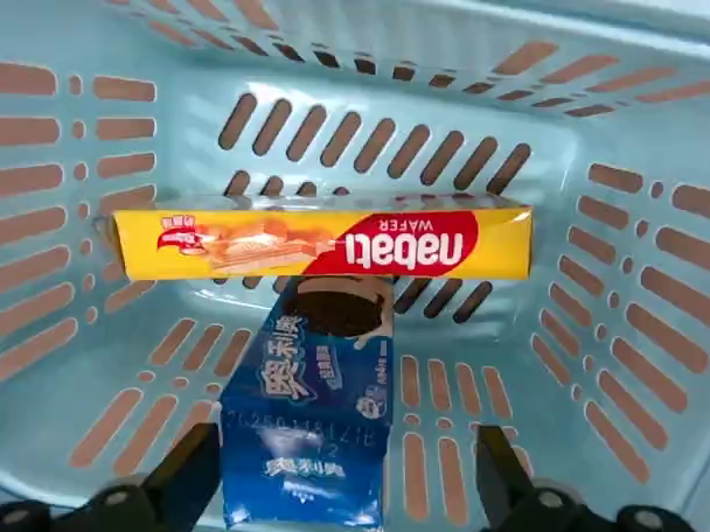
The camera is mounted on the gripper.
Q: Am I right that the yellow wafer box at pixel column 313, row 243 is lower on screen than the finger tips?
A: no
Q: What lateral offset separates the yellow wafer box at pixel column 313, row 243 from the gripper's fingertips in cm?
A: 2.1 left
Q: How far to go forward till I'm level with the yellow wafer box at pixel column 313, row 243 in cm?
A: 6.0
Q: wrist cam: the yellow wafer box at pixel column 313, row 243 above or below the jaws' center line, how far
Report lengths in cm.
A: 6.3 up
